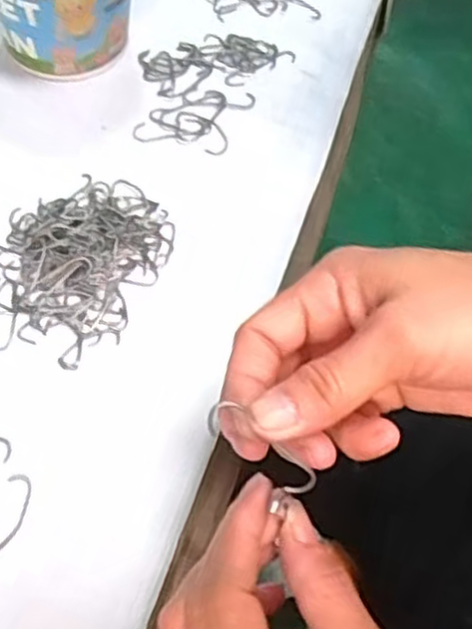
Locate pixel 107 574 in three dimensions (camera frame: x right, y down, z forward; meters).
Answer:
(-0.055, 0.110, 0.315)

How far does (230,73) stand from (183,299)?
0.164 m

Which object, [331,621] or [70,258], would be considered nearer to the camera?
[331,621]

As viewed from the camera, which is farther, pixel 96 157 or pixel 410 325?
pixel 96 157

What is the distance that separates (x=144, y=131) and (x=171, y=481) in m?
0.210

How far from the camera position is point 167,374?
0.360 metres

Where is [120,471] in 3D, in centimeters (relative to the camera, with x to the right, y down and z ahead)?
(-5.3, 7.1, 33.5)

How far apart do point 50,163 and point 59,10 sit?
84 mm

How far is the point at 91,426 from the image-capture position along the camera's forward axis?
34.4 cm

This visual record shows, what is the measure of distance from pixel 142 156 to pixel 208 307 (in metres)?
0.106

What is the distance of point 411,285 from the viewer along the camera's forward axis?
237 mm

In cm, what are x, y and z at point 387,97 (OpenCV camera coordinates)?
(31.9, -45.9, 154.0)

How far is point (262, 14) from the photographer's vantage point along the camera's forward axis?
485 mm

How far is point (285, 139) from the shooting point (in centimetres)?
43.5

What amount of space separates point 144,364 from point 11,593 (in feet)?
0.383

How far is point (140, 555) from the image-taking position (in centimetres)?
31.9

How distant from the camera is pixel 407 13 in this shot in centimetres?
168.3

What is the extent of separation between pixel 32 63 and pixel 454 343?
32.4cm

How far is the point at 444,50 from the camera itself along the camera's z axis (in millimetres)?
1641

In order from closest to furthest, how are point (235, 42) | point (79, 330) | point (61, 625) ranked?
point (61, 625) → point (79, 330) → point (235, 42)

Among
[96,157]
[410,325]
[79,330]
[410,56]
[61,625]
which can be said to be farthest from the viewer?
[410,56]

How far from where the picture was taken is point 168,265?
15.41 inches

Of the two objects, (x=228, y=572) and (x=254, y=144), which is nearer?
(x=228, y=572)
